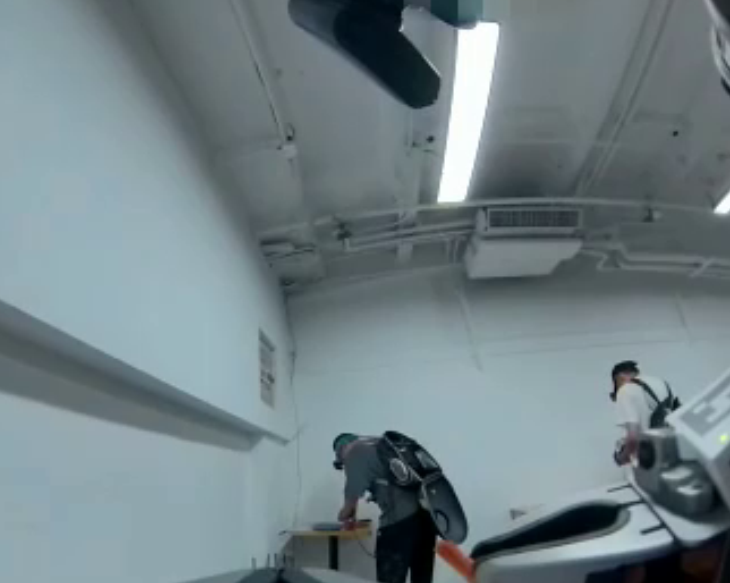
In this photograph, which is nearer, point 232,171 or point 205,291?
point 205,291

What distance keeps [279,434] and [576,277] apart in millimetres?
3085

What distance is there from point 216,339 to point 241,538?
1.216 m

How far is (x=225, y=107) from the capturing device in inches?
74.34

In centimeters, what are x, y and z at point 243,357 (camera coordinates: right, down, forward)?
(-69.7, 36.5, 188.5)

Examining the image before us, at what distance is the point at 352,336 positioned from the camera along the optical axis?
3.060 m

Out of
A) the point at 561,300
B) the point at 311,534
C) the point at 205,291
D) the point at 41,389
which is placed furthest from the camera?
the point at 561,300

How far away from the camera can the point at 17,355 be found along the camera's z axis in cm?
59.1

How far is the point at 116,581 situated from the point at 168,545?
327 mm

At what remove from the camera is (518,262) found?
9.837 ft

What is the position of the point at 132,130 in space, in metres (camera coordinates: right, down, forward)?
(-0.852, -0.700, 1.170)

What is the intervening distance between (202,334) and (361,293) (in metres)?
1.977

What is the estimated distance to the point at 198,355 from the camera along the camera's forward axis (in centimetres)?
134.4

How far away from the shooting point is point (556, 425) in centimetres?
263.5

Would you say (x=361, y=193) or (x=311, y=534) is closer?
(x=311, y=534)

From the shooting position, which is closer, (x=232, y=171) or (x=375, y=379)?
(x=232, y=171)

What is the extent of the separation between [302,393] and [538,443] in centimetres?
199.7

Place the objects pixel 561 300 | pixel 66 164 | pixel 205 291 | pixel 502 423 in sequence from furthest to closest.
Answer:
pixel 561 300, pixel 502 423, pixel 205 291, pixel 66 164

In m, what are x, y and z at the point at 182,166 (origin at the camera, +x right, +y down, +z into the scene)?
(-0.856, -0.669, 1.581)

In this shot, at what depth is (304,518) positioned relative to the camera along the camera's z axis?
2224mm

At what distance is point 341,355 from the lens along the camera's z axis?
9.759 ft

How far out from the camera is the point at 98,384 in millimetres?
868

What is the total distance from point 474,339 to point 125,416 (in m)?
2.735
